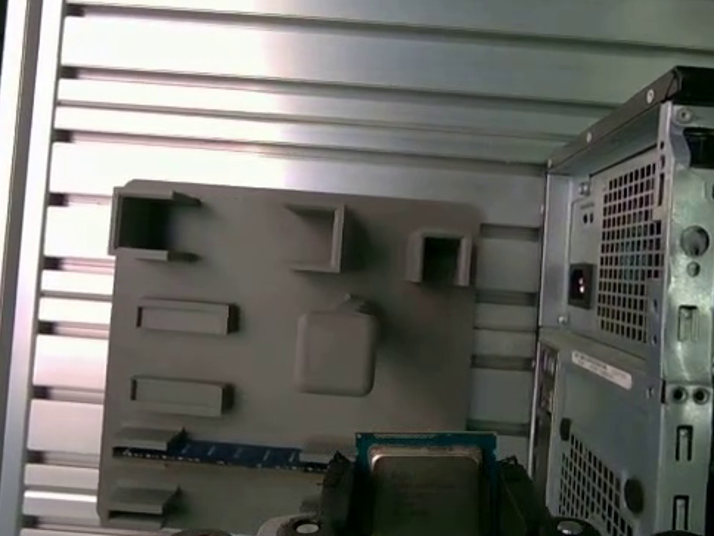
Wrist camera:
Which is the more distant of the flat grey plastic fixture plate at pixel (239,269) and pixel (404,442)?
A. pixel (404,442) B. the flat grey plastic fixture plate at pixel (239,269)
B
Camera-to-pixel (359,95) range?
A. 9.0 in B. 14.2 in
B
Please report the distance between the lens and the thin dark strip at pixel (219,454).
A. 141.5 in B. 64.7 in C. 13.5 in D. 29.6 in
C
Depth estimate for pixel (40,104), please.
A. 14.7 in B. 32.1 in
A
